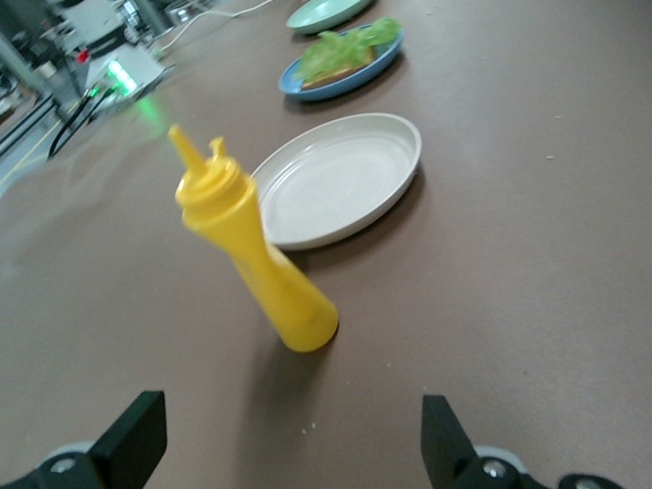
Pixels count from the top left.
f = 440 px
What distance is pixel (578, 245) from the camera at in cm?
Roughly 29 centimeters.
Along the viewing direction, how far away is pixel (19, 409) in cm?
Roughly 41 centimeters.
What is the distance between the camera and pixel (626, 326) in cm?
Roughly 24 centimeters.
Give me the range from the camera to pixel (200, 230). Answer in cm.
Roughly 23 centimeters.
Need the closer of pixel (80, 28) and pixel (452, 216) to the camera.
Pixel (452, 216).
